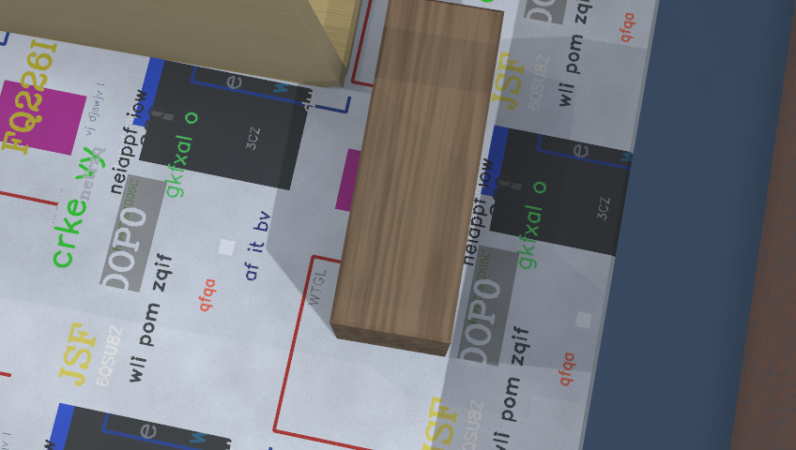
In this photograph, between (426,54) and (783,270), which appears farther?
(783,270)

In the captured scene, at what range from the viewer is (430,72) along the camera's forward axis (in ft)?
1.515

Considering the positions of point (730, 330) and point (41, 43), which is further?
point (730, 330)

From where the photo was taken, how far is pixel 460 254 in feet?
1.467

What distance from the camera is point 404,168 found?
0.454m

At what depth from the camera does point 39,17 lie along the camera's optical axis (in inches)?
17.95

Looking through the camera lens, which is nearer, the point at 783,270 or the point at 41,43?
the point at 41,43

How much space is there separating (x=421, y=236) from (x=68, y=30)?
6.68 inches

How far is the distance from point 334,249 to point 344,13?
104 millimetres

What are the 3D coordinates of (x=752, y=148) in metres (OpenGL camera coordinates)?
(0.372, 0.080, -1.238)

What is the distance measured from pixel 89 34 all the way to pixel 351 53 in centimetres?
11.2

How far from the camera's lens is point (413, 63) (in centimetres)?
46.3

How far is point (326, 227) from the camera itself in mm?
508

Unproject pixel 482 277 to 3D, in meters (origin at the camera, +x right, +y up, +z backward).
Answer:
(0.036, -0.022, -0.503)

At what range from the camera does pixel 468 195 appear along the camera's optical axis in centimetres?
45.2

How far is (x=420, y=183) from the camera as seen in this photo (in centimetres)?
45.3

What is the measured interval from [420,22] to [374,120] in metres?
0.044

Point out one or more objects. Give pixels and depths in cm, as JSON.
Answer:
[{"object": "block", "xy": [417, 176], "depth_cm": 45.3}]
